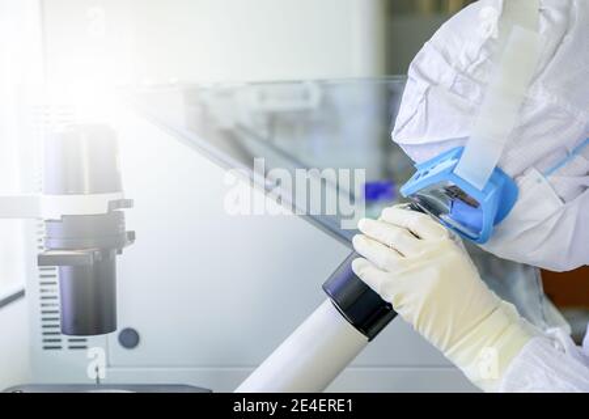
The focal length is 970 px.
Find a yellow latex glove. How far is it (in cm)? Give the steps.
Pixel: (440, 292)
Edge pixels: (368, 219), (508, 364)
Size in the image = √((508 - 368)² + (364 - 219)²) = 202 px
Actual size ≈ 17.0 cm
Distance from the camera = focal length · actual size / size in the image = 970 · 17.0 / 202 = 81.6 cm
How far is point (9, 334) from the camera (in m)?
0.965
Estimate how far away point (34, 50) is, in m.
0.957
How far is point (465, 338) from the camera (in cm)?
81.9
